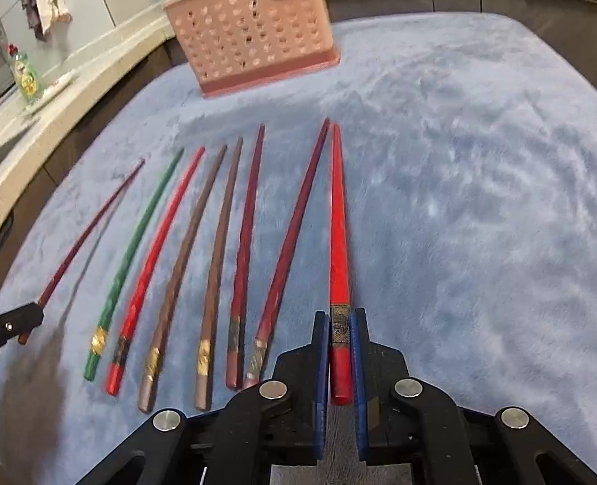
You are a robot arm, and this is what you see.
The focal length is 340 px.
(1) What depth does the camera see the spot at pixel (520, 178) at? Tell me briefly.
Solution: Relative to the camera, the spot at pixel (520, 178) sits at a depth of 189 millimetres.
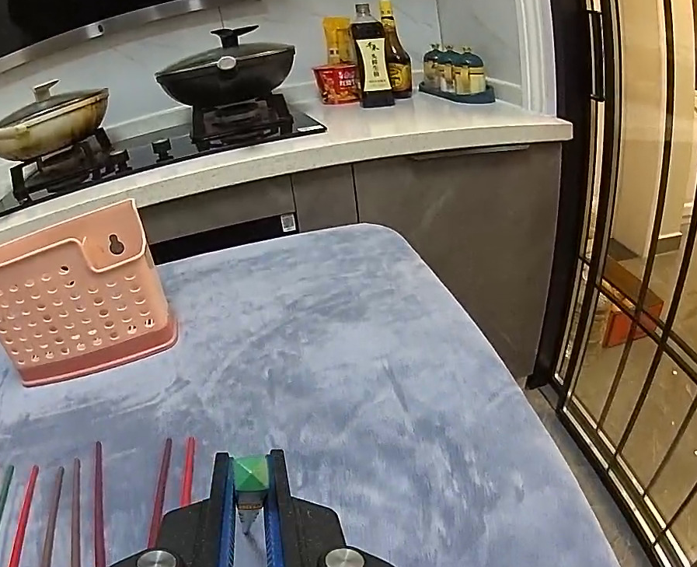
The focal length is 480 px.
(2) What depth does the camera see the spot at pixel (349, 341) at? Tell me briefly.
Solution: Relative to the camera, the spot at pixel (349, 341) sits at a depth of 441 millimetres.
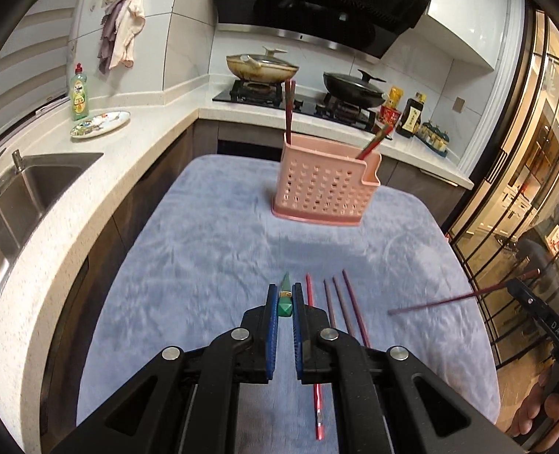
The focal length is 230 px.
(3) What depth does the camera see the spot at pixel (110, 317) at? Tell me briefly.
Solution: Relative to the camera, the spot at pixel (110, 317) sits at a depth of 222 millimetres.
